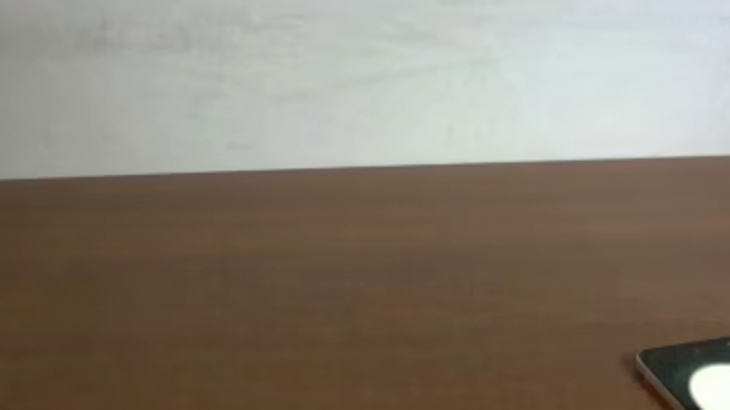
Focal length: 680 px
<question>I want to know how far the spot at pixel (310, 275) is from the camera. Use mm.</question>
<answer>about 462 millimeters</answer>
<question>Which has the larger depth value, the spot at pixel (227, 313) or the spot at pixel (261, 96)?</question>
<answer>the spot at pixel (261, 96)</answer>
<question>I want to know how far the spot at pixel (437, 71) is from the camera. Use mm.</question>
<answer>about 598 millimeters</answer>
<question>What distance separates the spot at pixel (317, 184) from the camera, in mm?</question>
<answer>about 598 millimeters</answer>
